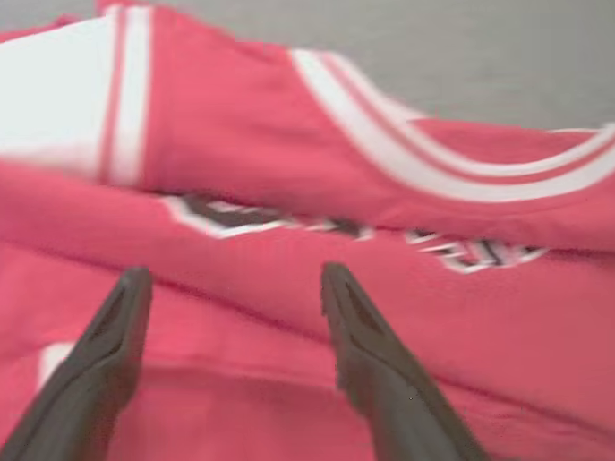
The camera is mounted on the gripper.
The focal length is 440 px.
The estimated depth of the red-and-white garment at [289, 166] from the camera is 16.0 cm.
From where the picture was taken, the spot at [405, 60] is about 24.0 cm away.
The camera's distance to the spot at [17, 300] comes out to 13.2 cm.
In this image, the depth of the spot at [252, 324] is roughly 15.0 cm.
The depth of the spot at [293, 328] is 15.2 cm.
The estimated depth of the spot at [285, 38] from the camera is 23.2 cm.
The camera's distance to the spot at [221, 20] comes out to 23.2 cm.
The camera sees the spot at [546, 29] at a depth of 28.7 cm.
